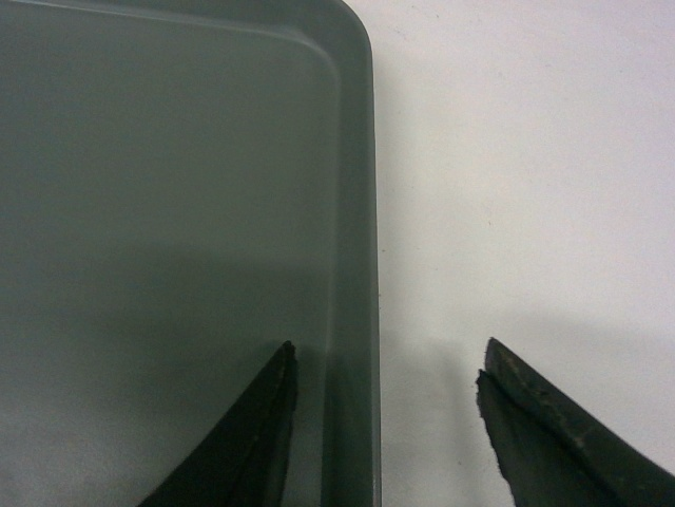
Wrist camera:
Along the approach vector, what's the offset from the TCP to the tray located at (188,164)?
Answer:
About 46 millimeters
How far do the fingertips need to slide left or right to match up with the tray located at (188,164)?
Answer:
Left: 57 millimeters
I'd like to know the vertical offset, gripper frame, from my fingers' line to the tray located at (188,164).
Answer:
Up: 32 millimeters
